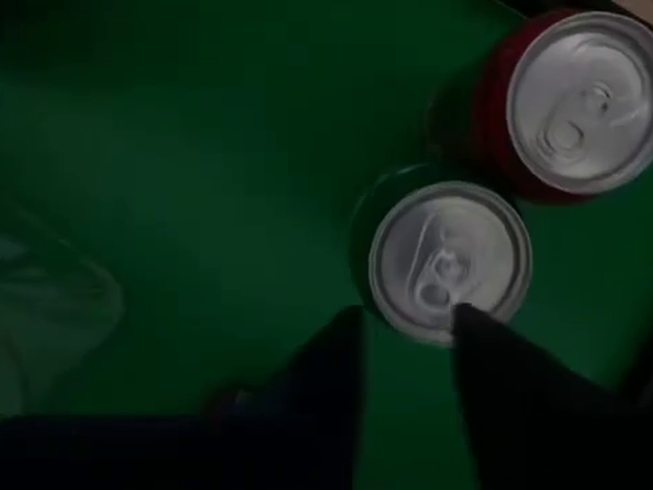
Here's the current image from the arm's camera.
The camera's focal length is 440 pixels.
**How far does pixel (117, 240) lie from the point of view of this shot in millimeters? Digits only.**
281

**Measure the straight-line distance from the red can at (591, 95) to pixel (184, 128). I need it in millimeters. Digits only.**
216

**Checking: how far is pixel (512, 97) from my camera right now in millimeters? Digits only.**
136

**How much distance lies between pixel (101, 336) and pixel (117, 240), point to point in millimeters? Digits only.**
64

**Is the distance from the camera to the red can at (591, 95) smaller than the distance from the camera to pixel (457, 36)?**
Yes

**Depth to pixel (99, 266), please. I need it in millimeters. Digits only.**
283

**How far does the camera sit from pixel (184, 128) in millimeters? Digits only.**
269

